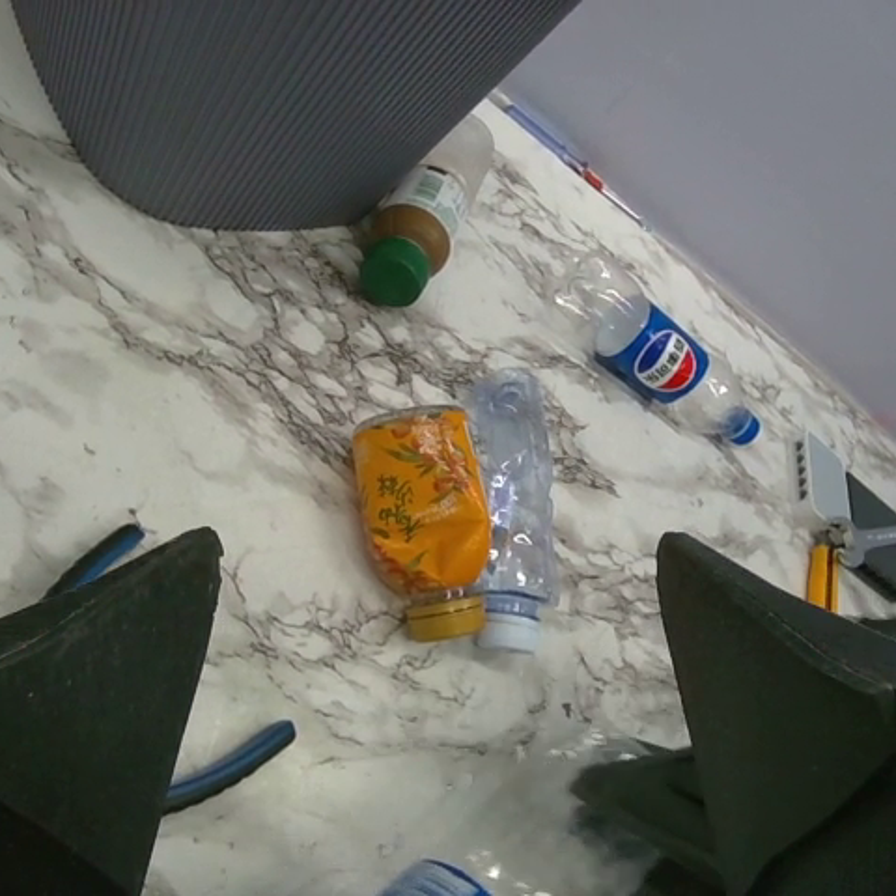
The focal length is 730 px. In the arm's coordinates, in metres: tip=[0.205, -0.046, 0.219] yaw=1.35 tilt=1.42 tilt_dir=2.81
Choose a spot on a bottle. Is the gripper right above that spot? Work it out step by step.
Bottle: pixel (417, 219)
Going straight down, the gripper lands at: (143, 707)
Gap right in the picture ≈ 0.084 m
Gap up in the picture ≈ 0.287 m
Picture right, in the arm's axes = (cos(yaw), sin(yaw)) = (cos(1.35), sin(1.35)) = (0.219, 0.976)
Picture up, in the arm's axes = (-sin(yaw), cos(yaw)) = (-0.976, 0.219)
Move = gap right × picture right + gap up × picture up = 0.084 × (0.219, 0.976) + 0.287 × (-0.976, 0.219) = (-0.262, 0.145) m
Target = tip + move = (0.205, -0.046) + (-0.262, 0.145) = (-0.057, 0.099) m
Length of the move = √((-0.262)² + 0.145²) = 0.299 m
Lined up (within 0.02 m)? 0.299 ≥ 0.02, so no
